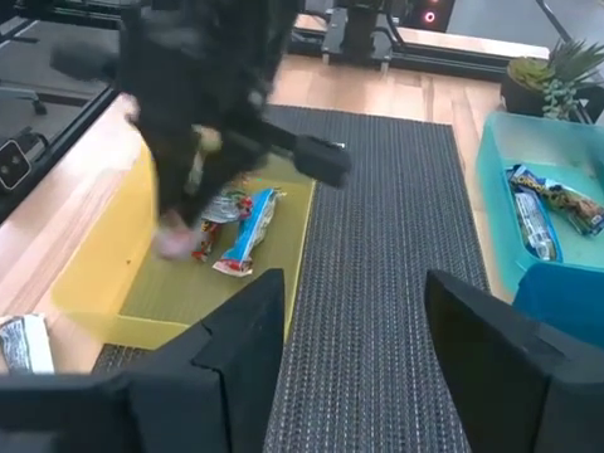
[INFO] depth at pixel x=544, y=327: 7.1 cm.
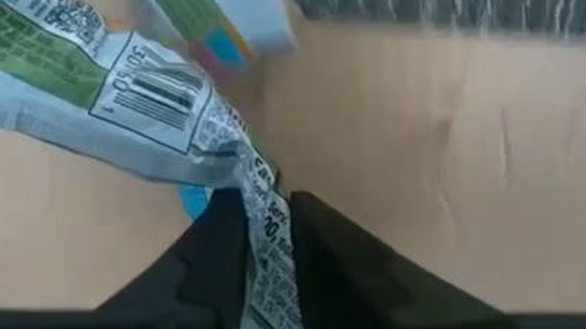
[INFO] depth at pixel x=203, y=233: 7.9 cm.
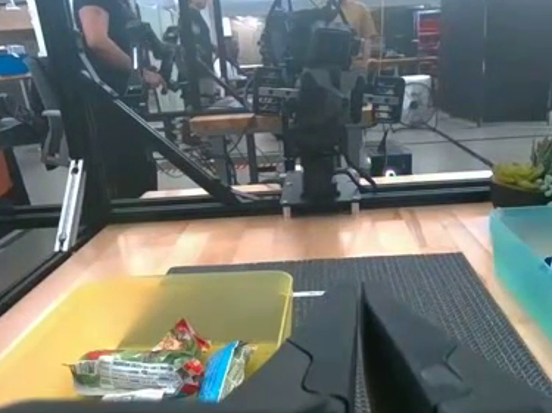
[INFO] depth at pixel x=320, y=259: 58.1 cm.
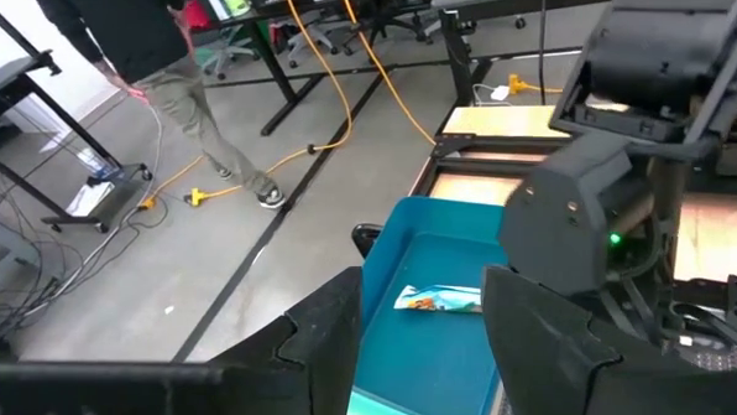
[INFO] depth at pixel x=369, y=34: 349.6 cm.
